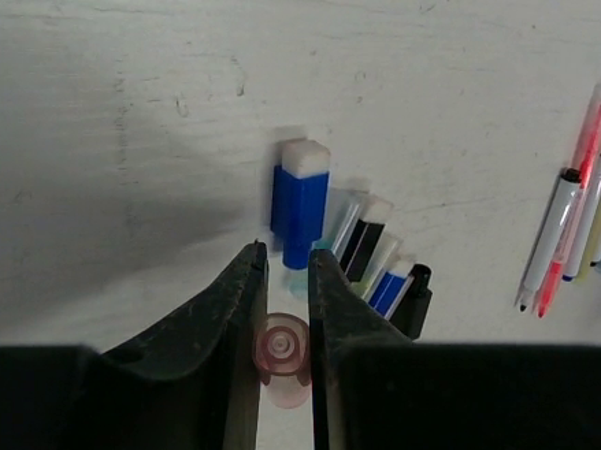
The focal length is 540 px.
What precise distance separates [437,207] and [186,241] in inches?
4.39

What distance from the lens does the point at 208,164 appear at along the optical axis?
146 mm

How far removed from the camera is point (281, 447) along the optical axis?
0.23 metres

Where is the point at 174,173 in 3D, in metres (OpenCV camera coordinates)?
(-0.033, -0.014, 0.141)

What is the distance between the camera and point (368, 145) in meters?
0.18

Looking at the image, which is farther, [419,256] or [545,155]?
[545,155]

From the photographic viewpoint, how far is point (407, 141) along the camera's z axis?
19.0cm

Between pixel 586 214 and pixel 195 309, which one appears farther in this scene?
pixel 586 214

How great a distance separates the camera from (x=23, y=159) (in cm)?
11.7

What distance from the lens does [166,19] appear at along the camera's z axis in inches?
4.77

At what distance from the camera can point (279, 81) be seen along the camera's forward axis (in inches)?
5.80

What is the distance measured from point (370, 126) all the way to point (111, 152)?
0.277 feet

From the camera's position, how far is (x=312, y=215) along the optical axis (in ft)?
0.53

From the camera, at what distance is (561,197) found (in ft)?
0.90

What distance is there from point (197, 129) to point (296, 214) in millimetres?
39

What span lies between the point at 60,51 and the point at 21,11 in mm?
10

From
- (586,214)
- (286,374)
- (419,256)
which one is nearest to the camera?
(286,374)

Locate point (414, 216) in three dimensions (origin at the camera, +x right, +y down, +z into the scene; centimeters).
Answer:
(4.5, -0.3, 21.4)

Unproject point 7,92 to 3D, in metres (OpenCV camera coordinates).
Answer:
(-0.060, -0.027, 0.109)

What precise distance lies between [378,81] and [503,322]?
199 mm

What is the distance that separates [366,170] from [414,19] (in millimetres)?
51

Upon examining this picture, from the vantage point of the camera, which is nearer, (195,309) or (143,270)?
(195,309)

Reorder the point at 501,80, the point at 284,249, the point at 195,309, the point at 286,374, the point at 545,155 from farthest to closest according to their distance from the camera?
the point at 545,155 > the point at 501,80 > the point at 284,249 > the point at 286,374 > the point at 195,309
